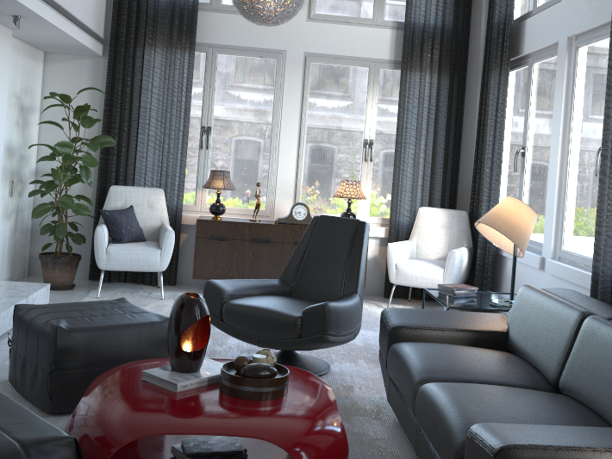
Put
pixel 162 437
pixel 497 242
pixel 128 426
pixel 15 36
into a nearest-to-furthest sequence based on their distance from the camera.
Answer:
pixel 128 426 → pixel 162 437 → pixel 497 242 → pixel 15 36

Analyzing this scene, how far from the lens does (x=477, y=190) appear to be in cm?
639

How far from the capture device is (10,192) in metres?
5.91

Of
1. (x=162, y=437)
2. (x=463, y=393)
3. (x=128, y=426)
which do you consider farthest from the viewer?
(x=162, y=437)

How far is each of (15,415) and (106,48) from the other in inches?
190

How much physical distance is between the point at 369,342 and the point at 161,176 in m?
2.47

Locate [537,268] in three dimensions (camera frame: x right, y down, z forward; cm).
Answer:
(157, 26, 516)

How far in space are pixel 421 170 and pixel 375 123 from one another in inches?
22.6

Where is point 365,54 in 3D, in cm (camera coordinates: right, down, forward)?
(53, -154, 660)

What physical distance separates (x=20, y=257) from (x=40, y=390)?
3309 millimetres

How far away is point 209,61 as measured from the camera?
6524 mm

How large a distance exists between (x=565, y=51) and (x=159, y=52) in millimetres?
3295

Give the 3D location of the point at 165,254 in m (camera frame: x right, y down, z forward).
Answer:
(-1.07, 0.19, 5.90)

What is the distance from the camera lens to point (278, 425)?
2.50 meters

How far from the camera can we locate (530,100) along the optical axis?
18.5 feet

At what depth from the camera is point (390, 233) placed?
6619 mm

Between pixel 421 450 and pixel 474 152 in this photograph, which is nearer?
pixel 421 450

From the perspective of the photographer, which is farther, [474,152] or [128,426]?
[474,152]

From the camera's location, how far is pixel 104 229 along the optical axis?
5789mm

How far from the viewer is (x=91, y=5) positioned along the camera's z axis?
5.87 metres

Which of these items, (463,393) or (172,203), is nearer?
(463,393)

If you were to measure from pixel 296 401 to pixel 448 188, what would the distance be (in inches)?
169

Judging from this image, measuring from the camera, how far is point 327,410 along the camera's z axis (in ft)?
8.85
